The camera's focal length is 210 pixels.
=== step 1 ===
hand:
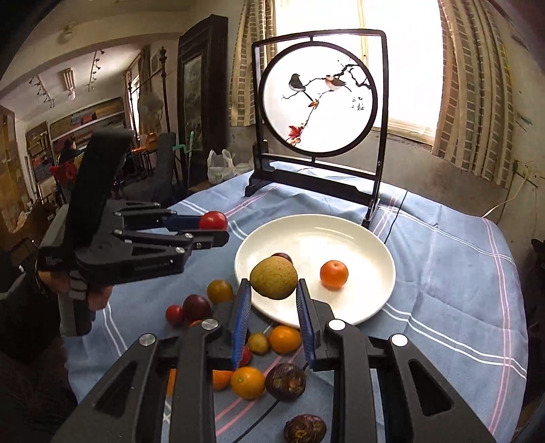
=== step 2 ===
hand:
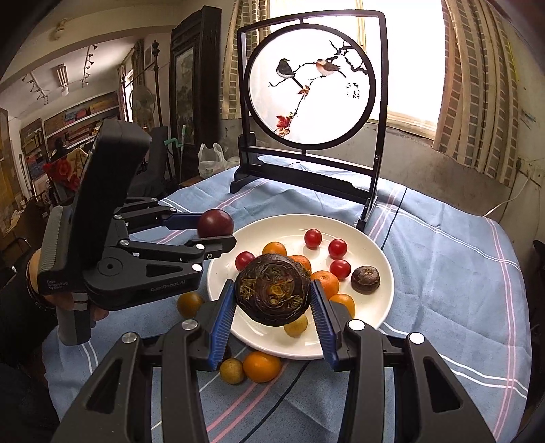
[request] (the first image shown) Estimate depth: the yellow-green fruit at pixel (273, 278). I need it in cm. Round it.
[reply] roughly 11 centimetres
